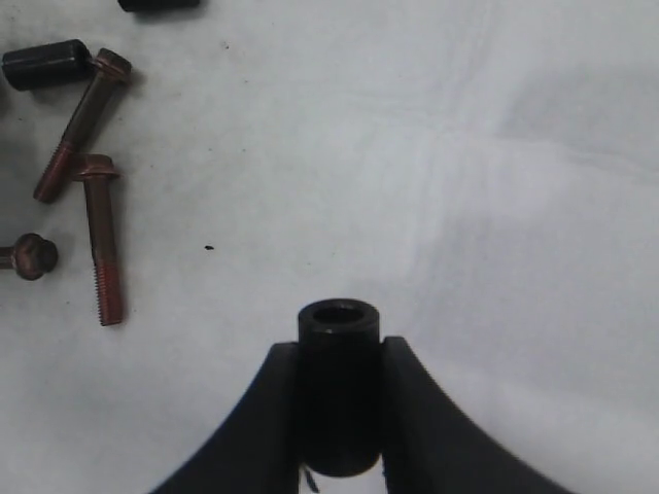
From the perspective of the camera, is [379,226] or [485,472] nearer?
[485,472]

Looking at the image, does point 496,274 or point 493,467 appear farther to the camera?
point 496,274

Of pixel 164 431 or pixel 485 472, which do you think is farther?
pixel 164 431

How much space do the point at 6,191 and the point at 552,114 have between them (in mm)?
248

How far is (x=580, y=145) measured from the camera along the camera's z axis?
217 millimetres

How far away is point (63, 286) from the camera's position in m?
0.229

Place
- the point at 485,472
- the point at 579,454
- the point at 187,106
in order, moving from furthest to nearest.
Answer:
the point at 187,106
the point at 579,454
the point at 485,472

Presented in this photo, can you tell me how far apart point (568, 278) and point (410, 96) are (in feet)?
0.338

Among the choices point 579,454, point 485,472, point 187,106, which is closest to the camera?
point 485,472

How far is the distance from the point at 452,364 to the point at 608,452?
0.223 feet

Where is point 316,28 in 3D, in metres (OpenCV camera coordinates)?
(-0.008, -0.092, 0.233)

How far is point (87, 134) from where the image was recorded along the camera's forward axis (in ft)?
0.754

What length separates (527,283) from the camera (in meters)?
0.212

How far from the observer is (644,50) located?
8.63 inches

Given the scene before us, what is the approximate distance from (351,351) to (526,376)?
0.135 m

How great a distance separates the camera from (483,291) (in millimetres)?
214

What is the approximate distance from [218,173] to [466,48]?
124 millimetres

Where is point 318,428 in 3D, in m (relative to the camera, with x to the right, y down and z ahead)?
(-0.003, 0.042, 0.106)

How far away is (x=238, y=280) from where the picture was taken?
0.223m

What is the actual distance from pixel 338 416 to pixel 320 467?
0.014m

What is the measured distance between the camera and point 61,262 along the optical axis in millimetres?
230

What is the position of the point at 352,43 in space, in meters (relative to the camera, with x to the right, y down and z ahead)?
(0.009, -0.085, 0.231)

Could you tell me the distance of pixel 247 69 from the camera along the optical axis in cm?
23.4
